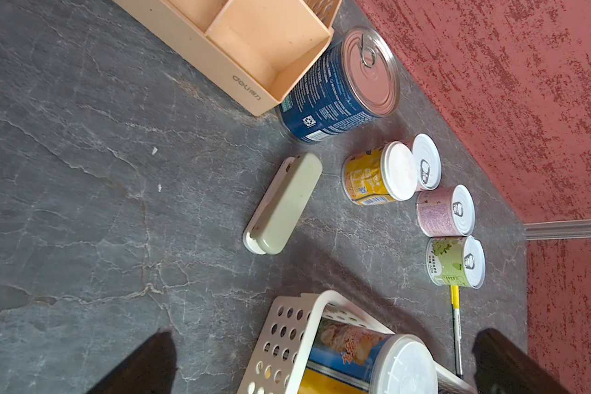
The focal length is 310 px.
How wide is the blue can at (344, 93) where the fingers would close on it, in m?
0.073 metres.
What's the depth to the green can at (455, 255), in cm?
47.6 centimetres.
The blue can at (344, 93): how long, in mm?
133 millimetres.
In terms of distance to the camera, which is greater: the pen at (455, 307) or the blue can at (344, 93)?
The pen.
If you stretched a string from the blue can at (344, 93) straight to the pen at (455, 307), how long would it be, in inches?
17.0 inches.
